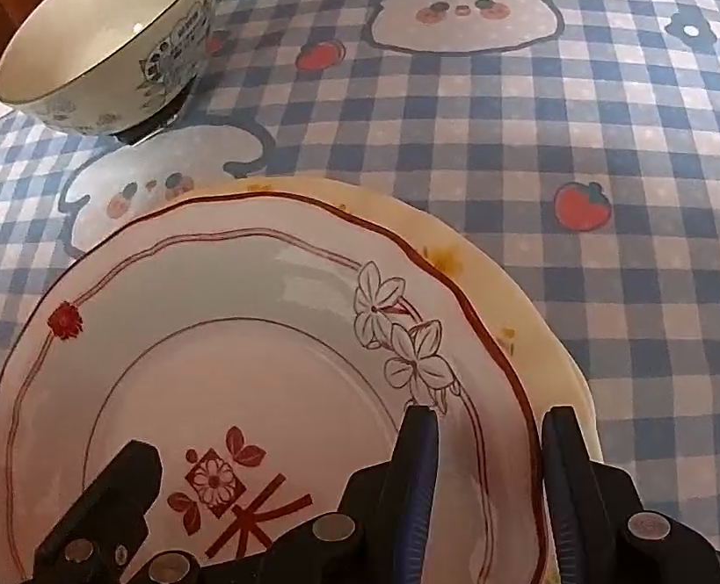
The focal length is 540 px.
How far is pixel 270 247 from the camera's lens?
0.15 meters

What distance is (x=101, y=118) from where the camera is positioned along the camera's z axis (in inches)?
8.51

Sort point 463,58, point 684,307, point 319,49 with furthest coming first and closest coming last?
point 319,49 > point 463,58 > point 684,307

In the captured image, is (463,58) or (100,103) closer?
(100,103)

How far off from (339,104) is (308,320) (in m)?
0.14

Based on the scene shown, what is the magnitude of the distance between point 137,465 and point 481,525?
0.09 m

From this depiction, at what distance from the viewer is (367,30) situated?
0.27m

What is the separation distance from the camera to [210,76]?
27.4cm

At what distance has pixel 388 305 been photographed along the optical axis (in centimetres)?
13.2

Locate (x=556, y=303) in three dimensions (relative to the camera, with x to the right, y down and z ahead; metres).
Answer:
(0.069, 0.004, 0.183)

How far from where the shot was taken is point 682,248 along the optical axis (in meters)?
0.18

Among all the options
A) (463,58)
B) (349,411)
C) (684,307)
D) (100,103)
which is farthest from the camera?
(463,58)

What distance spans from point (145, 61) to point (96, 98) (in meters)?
0.03

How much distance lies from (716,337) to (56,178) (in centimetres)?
33.1

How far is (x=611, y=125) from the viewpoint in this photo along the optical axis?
0.692ft

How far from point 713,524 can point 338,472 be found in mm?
123

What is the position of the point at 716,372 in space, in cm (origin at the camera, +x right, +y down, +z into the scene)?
(12.4, 3.0, 15.9)

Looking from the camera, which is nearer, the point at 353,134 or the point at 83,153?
the point at 353,134

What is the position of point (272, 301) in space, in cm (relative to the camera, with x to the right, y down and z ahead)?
(-2.5, 0.3, 15.2)

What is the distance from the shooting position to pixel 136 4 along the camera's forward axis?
254 millimetres

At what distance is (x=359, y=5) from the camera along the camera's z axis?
277 mm

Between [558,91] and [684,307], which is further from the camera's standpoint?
[558,91]

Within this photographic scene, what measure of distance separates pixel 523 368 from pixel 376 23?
22.6 centimetres
